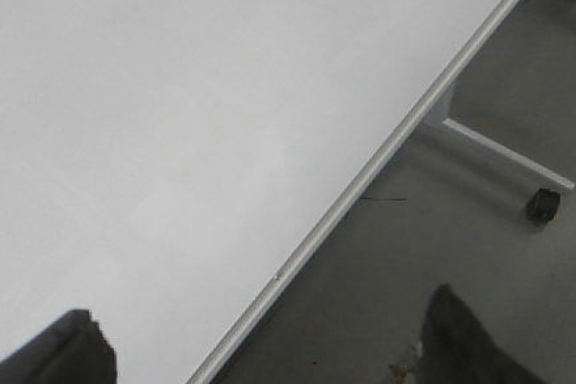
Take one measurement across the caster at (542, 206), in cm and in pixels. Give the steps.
True size ~ 6.7 cm
Endpoints: (535, 221), (550, 191)
Apparent size = sqrt((550 - 535)**2 + (221 - 191)**2) = 34 px
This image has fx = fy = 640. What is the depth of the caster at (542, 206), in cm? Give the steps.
Distance = focal length * true size / apparent size = 640 * 6.7 / 34 = 126.1 cm
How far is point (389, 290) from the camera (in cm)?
124.3
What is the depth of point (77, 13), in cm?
38.0
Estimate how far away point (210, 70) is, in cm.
44.6
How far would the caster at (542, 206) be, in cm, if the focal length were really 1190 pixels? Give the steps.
Distance = focal length * true size / apparent size = 1190 * 6.7 / 34 = 234.5 cm
